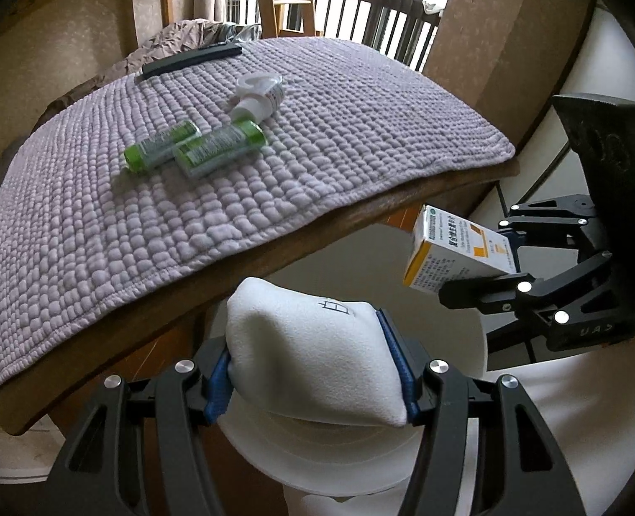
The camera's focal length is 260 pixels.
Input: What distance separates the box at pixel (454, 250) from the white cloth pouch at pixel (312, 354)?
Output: 90 millimetres
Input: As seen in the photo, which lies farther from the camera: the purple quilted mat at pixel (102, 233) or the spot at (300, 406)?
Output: The purple quilted mat at pixel (102, 233)
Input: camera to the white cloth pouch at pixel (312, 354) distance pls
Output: 77 millimetres
